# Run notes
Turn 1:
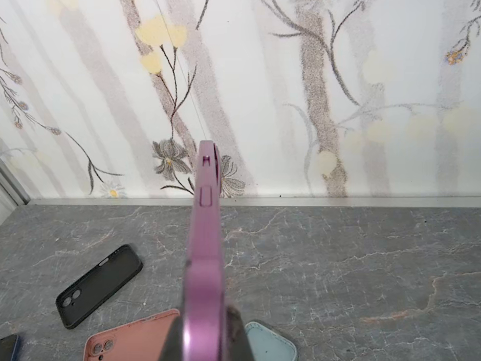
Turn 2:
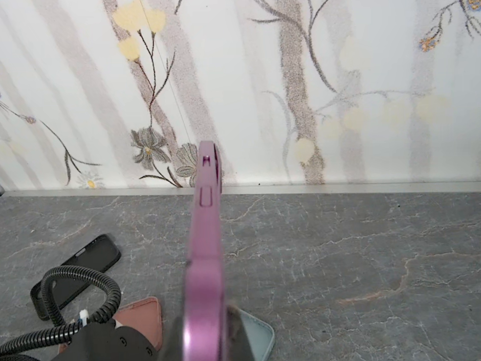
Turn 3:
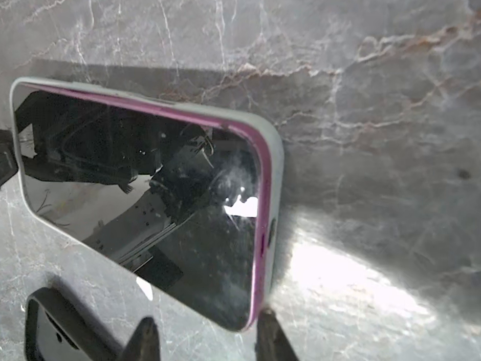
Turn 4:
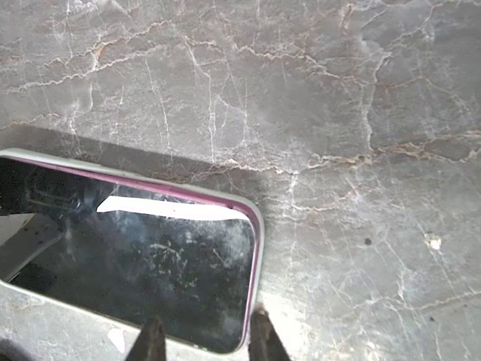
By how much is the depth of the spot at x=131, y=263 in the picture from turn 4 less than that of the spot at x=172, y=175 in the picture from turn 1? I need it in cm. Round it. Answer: 55 centimeters
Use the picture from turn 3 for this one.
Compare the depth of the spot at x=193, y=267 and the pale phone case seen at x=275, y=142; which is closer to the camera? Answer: The pale phone case seen at x=275, y=142
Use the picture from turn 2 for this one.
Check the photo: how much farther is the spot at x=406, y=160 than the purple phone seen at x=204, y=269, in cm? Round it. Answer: 50 centimeters
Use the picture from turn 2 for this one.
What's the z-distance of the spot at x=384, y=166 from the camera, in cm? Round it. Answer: 59 centimeters
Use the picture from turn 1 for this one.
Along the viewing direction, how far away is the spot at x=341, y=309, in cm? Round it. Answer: 48 centimeters
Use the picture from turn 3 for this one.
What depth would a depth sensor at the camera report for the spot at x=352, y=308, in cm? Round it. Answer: 13 centimeters
